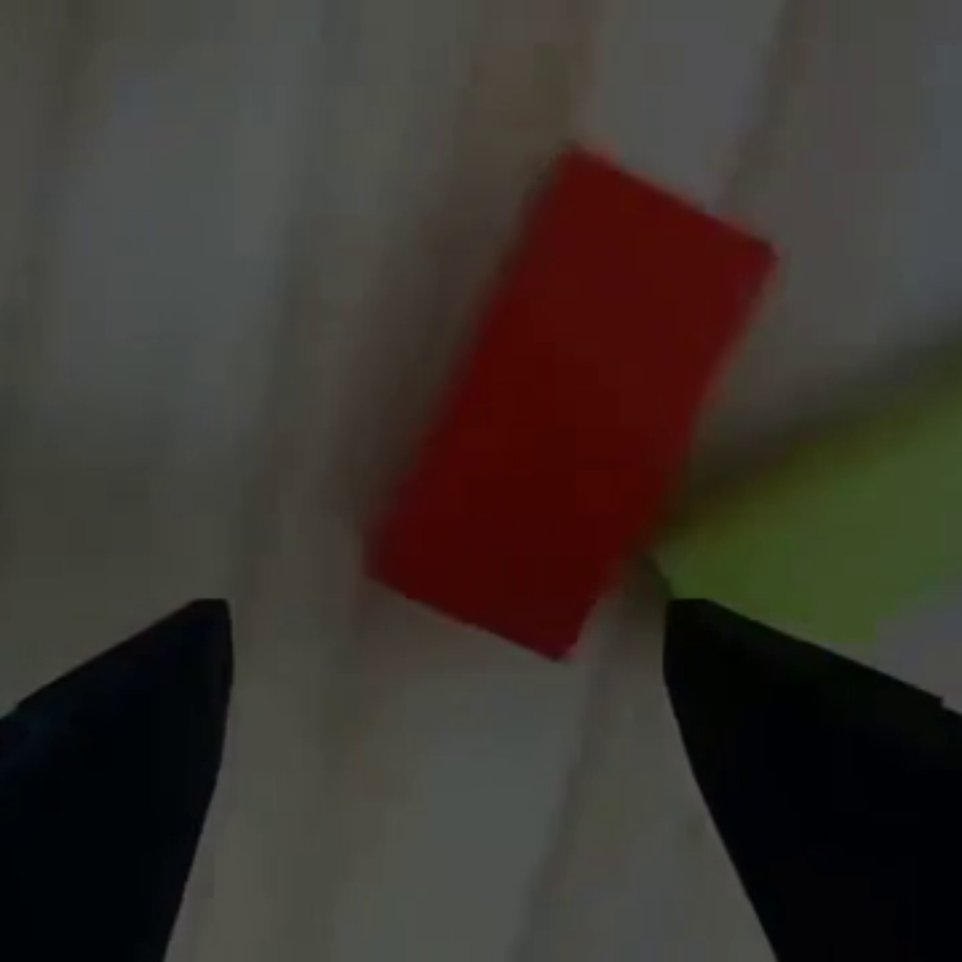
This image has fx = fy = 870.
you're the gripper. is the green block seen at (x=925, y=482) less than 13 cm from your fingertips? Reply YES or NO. YES
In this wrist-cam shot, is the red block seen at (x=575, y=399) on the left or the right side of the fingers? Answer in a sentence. In this image, the red block seen at (x=575, y=399) sits on the gripper's right.
